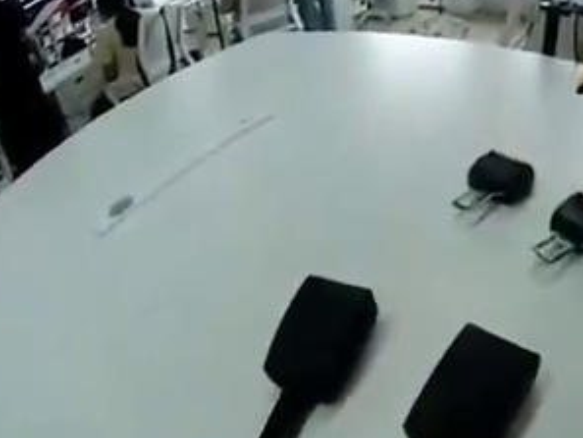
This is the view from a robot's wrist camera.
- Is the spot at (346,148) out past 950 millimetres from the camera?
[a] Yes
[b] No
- b
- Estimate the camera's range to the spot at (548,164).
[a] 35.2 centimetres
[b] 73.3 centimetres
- a
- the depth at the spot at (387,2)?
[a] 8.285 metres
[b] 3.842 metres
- b
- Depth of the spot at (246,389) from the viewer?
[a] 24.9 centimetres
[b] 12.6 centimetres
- a
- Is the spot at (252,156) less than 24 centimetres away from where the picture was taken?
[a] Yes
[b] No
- b
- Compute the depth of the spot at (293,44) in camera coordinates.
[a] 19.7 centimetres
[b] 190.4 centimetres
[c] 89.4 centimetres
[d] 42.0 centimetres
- c
